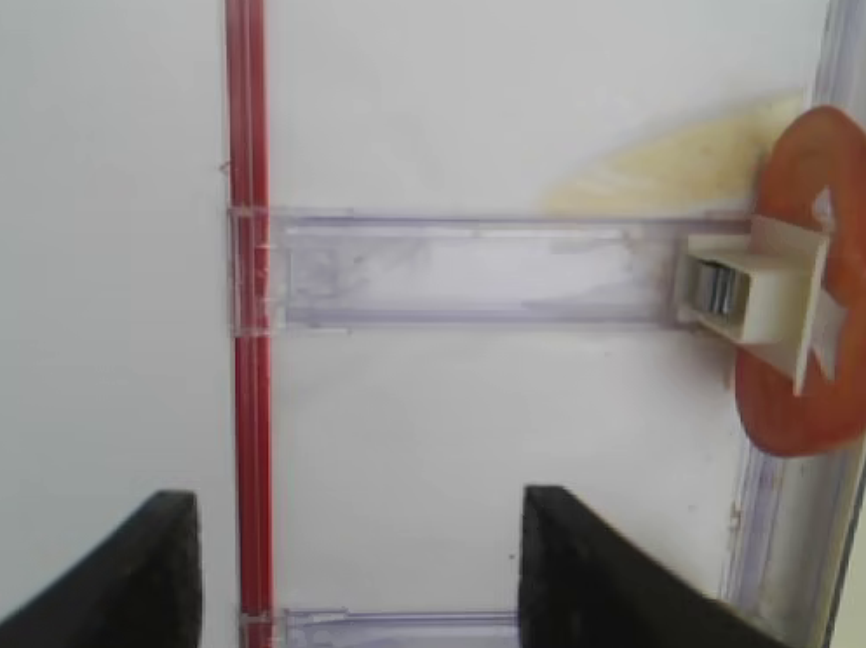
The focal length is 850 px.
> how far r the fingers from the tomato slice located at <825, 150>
16.9 cm from the fingertips.
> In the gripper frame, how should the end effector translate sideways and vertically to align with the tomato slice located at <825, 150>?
The gripper should go 11.7 cm to the right and 3.9 cm up.
